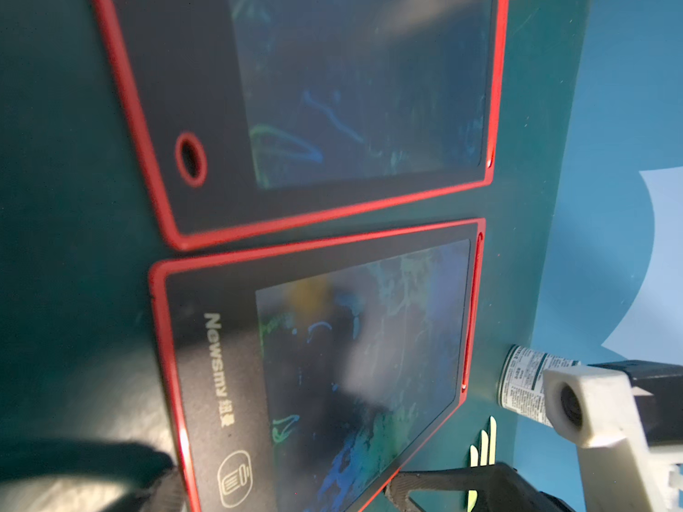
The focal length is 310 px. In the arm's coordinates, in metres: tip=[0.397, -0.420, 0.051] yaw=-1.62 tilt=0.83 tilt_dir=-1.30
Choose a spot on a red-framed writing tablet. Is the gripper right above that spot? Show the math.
Red-framed writing tablet: pixel (319, 377)
Spot straight below the gripper: (274, 420)
Error right in the image ≈ 0.024 m
Error up in the image ≈ 0.008 m
Image right, in the arm's axes = (cos(yaw), sin(yaw)) = (cos(-1.62), sin(-1.62)) = (-0.049, -0.999)
Image up, in the arm's axes = (-sin(yaw), cos(yaw)) = (0.999, -0.049)
Move = error right × image right + error up × image up = 0.024 × (-0.049, -0.999) + 0.008 × (0.999, -0.049) = (0.007, -0.024) m
Target = tip + move = (0.397, -0.420) + (0.007, -0.024) = (0.404, -0.444) m
Distance to move = √(0.007² + (-0.024)²) = 0.025 m
Lined up (within 0.02 m)? 0.025 ≥ 0.02, so no
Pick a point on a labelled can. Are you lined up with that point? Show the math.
Labelled can: pixel (520, 382)
Spot straight below the gripper: (274, 420)
Error right in the image ≈ 0.285 m
Error up in the image ≈ -0.089 m (as if seen from straight overhead; perspective puts the point's pixel above the landing spot)
Image right, in the arm's axes = (cos(yaw), sin(yaw)) = (cos(-1.62), sin(-1.62)) = (-0.049, -0.999)
Image up, in the arm's axes = (-sin(yaw), cos(yaw)) = (0.999, -0.049)
Move = error right × image right + error up × image up = 0.285 × (-0.049, -0.999) + (-0.089) × (0.999, -0.049) = (-0.103, -0.280) m
Target = tip + move = (0.397, -0.420) + (-0.103, -0.280) = (0.294, -0.700) m
Distance to move = √((-0.103)² + (-0.280)²) = 0.298 m
Lined up (within 0.02 m)? 0.298 ≥ 0.02, so no
